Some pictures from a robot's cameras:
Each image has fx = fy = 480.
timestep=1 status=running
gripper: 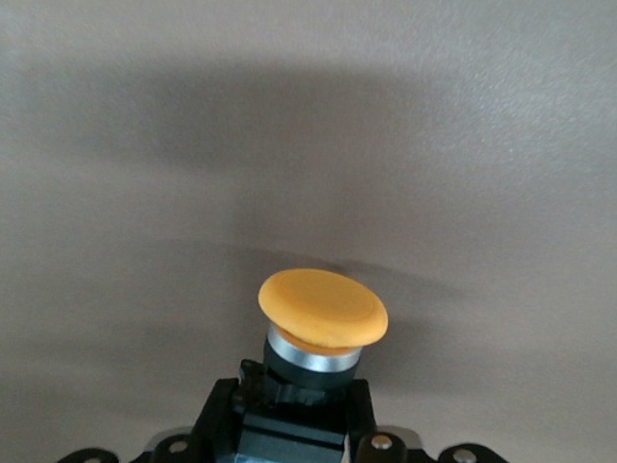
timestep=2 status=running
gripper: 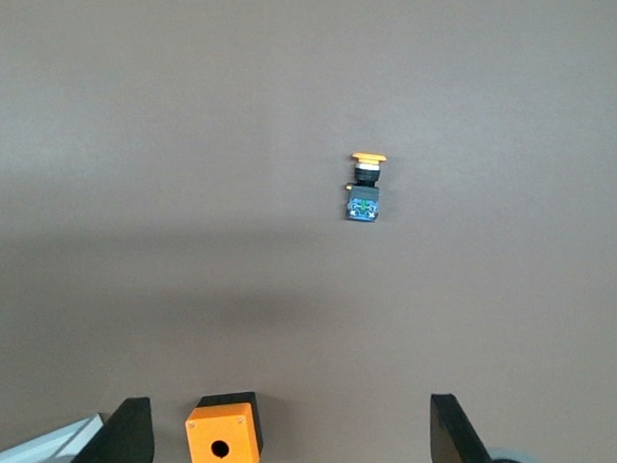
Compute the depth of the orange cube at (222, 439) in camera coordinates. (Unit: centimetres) 55.0 cm.
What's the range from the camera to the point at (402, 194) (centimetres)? 56.2 cm.
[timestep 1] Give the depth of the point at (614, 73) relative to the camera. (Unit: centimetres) 14.2 cm.
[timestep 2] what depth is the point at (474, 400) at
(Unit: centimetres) 58.2 cm.
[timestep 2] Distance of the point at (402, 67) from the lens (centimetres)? 54.5 cm.
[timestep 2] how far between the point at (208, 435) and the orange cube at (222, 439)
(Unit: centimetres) 1.6 cm.
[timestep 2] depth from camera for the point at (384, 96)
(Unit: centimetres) 55.1 cm.
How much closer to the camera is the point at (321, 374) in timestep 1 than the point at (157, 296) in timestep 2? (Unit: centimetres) 46.7 cm.
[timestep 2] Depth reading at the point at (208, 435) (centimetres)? 55.2 cm.
